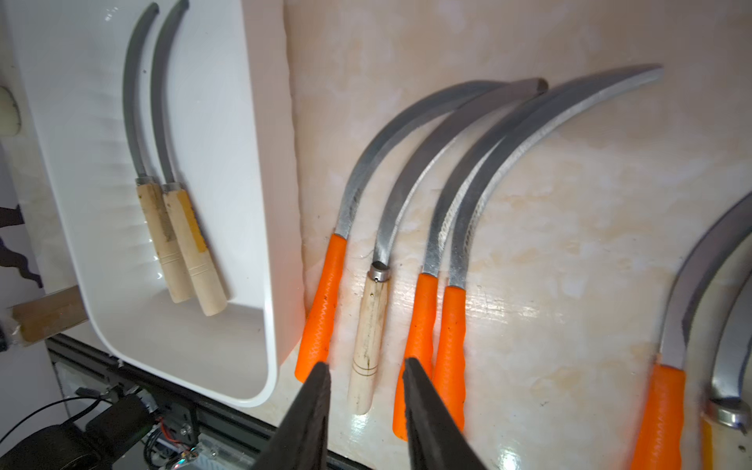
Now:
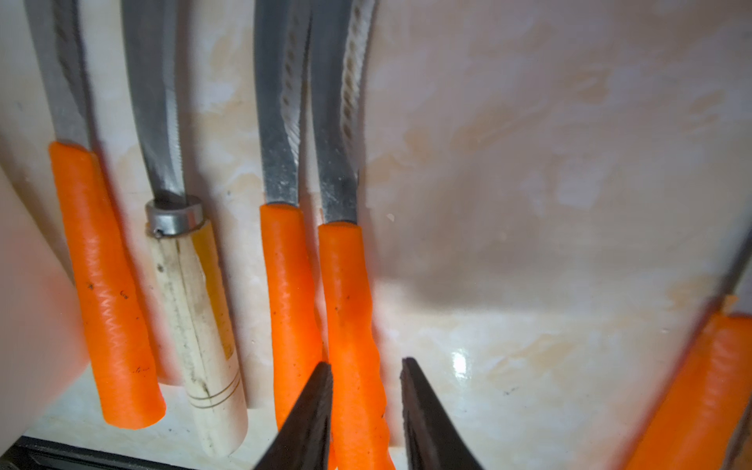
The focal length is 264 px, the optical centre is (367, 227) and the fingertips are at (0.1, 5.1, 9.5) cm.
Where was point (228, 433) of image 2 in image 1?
[367, 398]
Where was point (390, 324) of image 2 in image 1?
[472, 346]
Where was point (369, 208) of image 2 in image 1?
[469, 282]
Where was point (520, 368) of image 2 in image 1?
[549, 387]
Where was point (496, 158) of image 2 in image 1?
[532, 269]
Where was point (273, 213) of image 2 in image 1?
[424, 278]
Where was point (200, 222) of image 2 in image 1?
[389, 277]
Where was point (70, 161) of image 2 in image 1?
[336, 242]
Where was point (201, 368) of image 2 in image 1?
[370, 350]
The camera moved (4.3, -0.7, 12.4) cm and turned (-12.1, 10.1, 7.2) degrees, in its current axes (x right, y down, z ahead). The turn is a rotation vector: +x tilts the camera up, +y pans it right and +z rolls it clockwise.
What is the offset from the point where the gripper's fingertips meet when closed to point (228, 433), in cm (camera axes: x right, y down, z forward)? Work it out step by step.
Match in image 1: (367, 398)
Lens distortion: small
With the camera's turn undone = (367, 398) rotated by (12.1, -10.1, -7.2) degrees = (339, 330)
Parallax in x = 339 - 228 = 111 px
Pixels from centre = 339 - 367 = -28 px
Depth = (focal length * move right - pixels from centre * move ahead) / parallax = (264 * 4.3 - (-28) * 12.4) / 111 = (1135.2 - (-347.2)) / 111 = 1482.4 / 111 = 13.4 cm
Right of the camera ~ -7.1 cm
Down from the camera ~ 9.8 cm
Offset = (right, down, depth) - fingertips = (-7.1, 9.8, 13.4) - (0.1, 5.1, 9.5) = (-7.2, 4.7, 3.9) cm
If I closed now, would that point be between the fingertips? no
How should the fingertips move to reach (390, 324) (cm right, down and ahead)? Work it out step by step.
Match in image 1: (472, 346)
Lens distortion: small, but non-square pixels can throw off triangulation
Depth by eye ~ 11.6 cm
Right of the camera ~ 1.0 cm
Down from the camera ~ 4.0 cm
Offset = (right, down, depth) - fingertips = (1.0, 4.0, 11.6) - (0.1, 5.1, 9.5) = (0.9, -1.1, 2.1) cm
If I closed now, would that point be between the fingertips? no
